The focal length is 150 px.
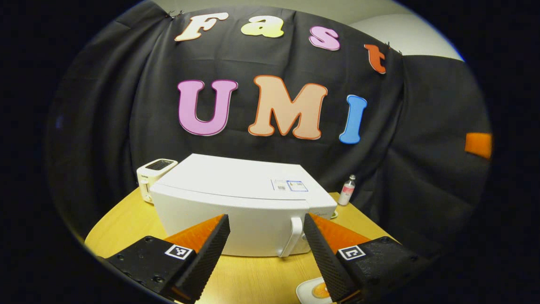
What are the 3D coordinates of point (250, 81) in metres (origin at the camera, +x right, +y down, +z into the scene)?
(-0.084, -0.350, 0.587)

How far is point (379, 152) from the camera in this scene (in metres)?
0.75

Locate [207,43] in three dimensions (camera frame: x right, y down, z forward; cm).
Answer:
(-31.8, -63.6, 52.8)

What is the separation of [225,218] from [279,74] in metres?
0.66

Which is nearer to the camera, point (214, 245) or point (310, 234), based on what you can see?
point (214, 245)

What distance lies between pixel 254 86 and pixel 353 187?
68.5 cm

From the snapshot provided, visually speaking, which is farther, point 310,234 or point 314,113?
point 314,113

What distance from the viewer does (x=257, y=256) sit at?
0.31 metres

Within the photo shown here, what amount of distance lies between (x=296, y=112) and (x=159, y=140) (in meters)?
0.70

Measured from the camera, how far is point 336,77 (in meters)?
0.62

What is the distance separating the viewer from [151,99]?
56.4 centimetres

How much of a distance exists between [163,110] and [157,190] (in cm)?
59.6

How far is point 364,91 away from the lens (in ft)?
2.10

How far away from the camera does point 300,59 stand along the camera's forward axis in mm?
595

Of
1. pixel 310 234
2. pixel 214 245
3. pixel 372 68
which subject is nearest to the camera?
pixel 214 245

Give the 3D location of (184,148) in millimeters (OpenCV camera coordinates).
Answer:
(-429, -18, 670)

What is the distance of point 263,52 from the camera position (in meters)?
0.57

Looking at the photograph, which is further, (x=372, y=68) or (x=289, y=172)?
(x=372, y=68)

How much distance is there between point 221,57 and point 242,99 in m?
0.28

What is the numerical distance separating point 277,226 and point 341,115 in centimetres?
64.1

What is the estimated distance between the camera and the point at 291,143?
67.1cm

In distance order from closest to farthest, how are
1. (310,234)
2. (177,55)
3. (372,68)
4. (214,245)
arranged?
(214,245) < (310,234) < (177,55) < (372,68)

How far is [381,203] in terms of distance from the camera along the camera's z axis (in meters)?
0.76
